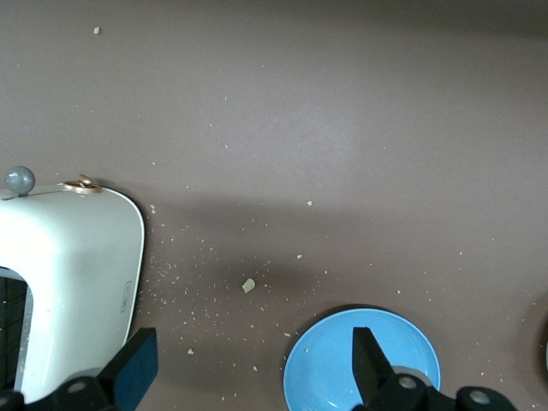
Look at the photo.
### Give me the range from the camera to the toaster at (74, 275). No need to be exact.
28 cm, roughly.

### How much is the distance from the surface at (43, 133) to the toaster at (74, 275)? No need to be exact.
My estimate is 23 cm.

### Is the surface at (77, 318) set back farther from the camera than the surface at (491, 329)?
No.

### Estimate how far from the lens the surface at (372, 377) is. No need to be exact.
Approximately 12 cm.

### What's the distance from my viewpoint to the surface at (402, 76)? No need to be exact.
Around 39 cm.

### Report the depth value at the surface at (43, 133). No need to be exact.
Maybe 41 cm.

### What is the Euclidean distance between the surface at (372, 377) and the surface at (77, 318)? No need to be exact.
approx 28 cm

